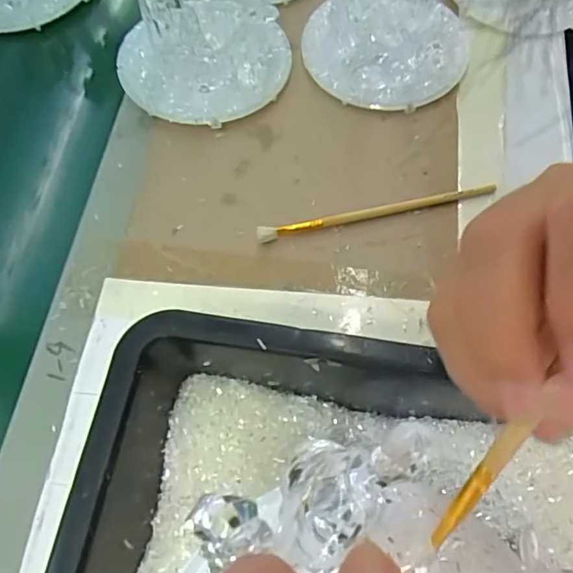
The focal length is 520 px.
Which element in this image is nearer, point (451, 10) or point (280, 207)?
point (280, 207)

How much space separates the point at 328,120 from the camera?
39.4cm

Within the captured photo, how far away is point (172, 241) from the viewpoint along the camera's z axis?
362 millimetres

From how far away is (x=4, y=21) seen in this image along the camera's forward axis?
468 millimetres

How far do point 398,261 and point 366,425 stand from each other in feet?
0.372

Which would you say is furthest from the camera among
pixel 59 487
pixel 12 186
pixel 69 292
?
pixel 12 186

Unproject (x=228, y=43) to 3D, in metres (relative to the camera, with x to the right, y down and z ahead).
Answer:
(-0.042, -0.183, 0.406)

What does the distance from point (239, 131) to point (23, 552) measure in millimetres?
296

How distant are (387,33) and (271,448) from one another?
12.47 inches

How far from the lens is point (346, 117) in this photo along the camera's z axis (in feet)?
1.293

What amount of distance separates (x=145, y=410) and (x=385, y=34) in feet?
1.055

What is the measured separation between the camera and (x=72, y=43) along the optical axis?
1.682ft

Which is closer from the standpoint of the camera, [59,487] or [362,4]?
[59,487]

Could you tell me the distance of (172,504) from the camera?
25.6cm

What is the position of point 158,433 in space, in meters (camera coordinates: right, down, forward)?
(-0.063, 0.073, 0.264)

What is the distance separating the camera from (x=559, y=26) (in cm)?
41.2

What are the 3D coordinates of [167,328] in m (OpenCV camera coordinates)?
(-0.052, 0.019, 0.235)

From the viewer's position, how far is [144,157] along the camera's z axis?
0.397 meters

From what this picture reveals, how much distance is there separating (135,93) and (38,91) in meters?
0.182

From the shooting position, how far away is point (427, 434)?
27.5 centimetres

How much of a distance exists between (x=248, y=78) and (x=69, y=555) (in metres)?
0.329

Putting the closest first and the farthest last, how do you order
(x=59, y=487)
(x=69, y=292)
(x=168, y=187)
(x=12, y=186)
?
1. (x=59, y=487)
2. (x=69, y=292)
3. (x=168, y=187)
4. (x=12, y=186)

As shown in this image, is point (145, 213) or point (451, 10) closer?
point (145, 213)
